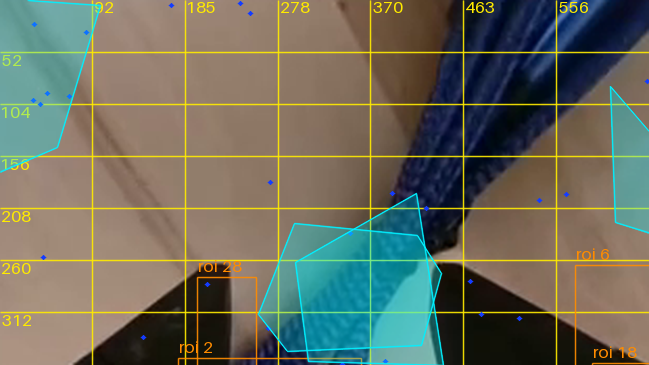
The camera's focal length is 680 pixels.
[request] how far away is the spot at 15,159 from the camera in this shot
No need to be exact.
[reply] ~0.12 m
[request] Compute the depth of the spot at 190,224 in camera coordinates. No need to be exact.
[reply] ~0.13 m
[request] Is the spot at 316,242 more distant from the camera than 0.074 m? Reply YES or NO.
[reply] YES
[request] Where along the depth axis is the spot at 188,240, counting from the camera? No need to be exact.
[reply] ~0.13 m
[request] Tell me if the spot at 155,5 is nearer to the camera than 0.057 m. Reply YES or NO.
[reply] NO
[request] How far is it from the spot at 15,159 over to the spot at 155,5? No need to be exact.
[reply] ~0.04 m
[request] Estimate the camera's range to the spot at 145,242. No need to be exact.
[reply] ~0.13 m
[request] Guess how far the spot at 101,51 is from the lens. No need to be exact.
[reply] ~0.12 m
